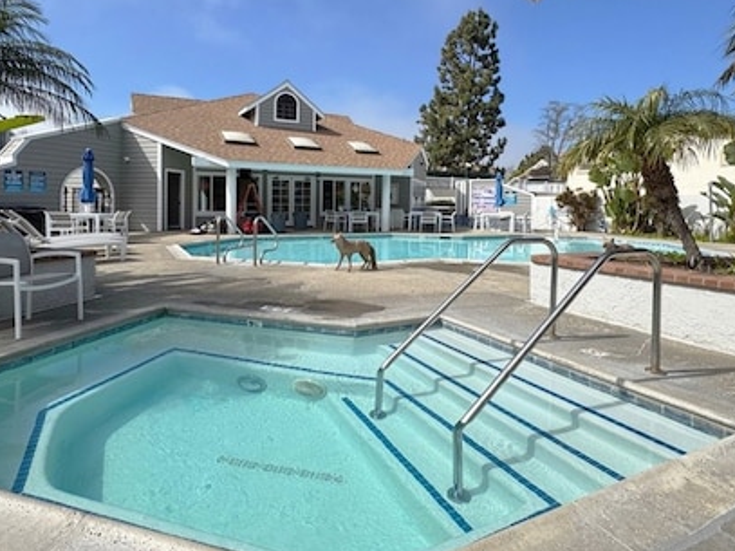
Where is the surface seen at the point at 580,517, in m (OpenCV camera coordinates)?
(1.01, 1.14, 2.54)

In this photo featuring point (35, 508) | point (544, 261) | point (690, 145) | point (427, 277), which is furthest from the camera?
point (427, 277)

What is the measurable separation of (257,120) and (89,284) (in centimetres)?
1749

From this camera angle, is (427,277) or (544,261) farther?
(427,277)

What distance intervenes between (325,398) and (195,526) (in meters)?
2.13

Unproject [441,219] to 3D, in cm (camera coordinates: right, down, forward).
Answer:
(350, -274, 2434)

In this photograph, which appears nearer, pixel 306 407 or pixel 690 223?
pixel 306 407

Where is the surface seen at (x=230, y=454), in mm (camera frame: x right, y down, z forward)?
(-1058, 1357, 3993)

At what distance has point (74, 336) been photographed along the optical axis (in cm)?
560

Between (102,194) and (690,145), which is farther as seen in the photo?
(102,194)

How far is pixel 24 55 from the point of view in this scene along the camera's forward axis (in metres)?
8.35

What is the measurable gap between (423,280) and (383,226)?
14.0 metres

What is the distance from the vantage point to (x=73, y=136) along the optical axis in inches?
733

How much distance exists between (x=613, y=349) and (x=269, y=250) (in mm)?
11170

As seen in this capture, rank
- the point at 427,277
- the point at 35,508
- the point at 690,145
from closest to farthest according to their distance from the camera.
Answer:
the point at 35,508 < the point at 690,145 < the point at 427,277

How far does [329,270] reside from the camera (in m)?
11.8

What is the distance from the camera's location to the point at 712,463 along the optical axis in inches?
120

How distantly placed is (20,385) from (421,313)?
15.3 ft

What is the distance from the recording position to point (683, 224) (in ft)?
20.5

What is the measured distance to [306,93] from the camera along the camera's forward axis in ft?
81.4

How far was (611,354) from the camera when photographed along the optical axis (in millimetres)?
5109

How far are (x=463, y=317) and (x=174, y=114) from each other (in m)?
19.1

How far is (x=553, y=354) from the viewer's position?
506cm
